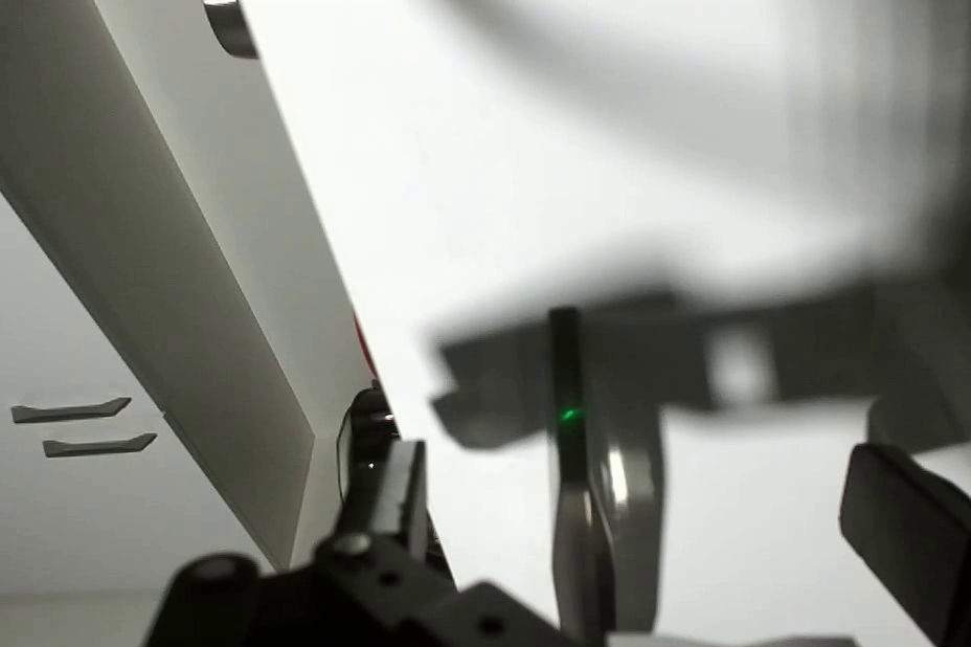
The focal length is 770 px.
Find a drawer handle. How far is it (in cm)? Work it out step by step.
Location: (115, 446)
Edges: (44, 449), (151, 442)
Size in pixels = sqrt((151 - 44)**2 + (449 - 442)**2) = 107 px
Real size ~ 15.2 cm
Distance from the camera = focal length * real size / size in pixels = 770 * 15.2 / 107 = 109.4 cm
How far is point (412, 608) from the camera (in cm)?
9.9
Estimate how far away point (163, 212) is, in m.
1.03
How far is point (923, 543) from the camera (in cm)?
13.3
